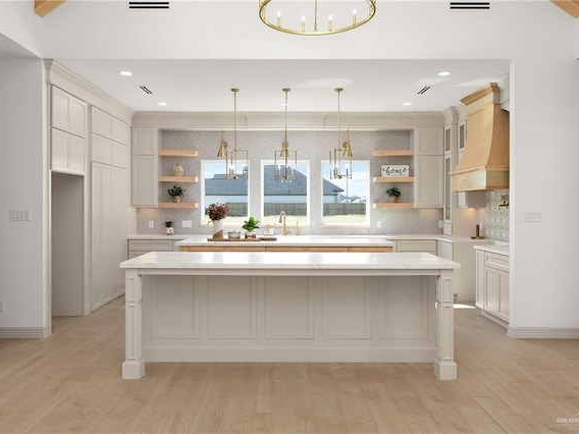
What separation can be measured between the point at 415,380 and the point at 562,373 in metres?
1.17

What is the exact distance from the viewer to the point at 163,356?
4252mm

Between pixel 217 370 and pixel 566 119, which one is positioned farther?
pixel 566 119

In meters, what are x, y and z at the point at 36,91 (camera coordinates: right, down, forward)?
(-2.45, -1.22, 5.12)

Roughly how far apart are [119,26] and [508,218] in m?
5.03

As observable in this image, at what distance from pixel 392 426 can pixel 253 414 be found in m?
0.82

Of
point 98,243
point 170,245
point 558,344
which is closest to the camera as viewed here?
point 558,344

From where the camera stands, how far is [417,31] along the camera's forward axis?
16.8 feet

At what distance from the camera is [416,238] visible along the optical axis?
302 inches

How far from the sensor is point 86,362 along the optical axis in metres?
4.28

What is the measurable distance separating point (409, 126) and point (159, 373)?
219 inches

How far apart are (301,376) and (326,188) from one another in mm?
4932

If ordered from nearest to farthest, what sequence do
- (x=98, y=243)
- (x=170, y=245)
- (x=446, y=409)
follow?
(x=446, y=409), (x=98, y=243), (x=170, y=245)

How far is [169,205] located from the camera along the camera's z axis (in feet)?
26.7

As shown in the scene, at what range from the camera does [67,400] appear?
11.2 feet

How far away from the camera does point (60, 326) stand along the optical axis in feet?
18.4

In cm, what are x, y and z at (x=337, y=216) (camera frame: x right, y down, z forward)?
(78, -1, 852)

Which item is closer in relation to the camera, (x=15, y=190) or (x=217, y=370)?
(x=217, y=370)

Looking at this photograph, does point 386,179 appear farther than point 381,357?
Yes

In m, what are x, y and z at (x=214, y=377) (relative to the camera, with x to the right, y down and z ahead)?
(-0.55, 1.17, 3.87)

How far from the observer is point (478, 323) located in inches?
230

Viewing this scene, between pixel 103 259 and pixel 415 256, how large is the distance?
4.15 m

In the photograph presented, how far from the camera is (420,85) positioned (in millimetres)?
6159
